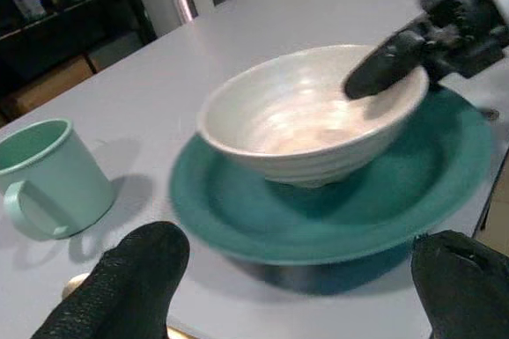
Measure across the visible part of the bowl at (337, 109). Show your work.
Actual size ≈ 13.4 cm
Endpoints: (213, 147), (428, 83)
Apparent size = √((428 − 213)² + (147 − 83)²) = 224 px
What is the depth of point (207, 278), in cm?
22.6
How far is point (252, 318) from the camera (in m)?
0.20
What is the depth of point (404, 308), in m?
0.18
